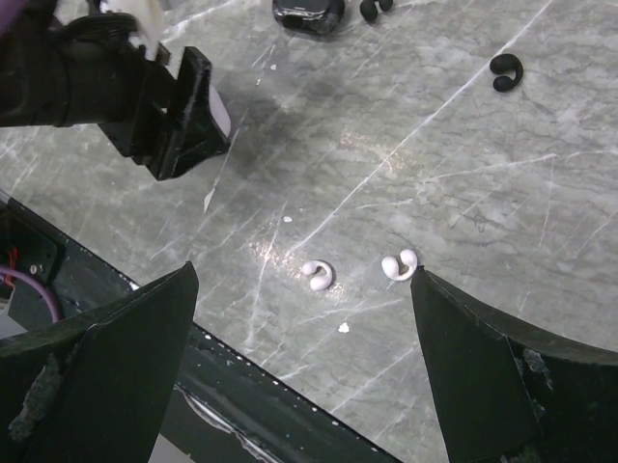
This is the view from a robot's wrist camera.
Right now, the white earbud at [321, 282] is 17.2 centimeters from the gripper tips.
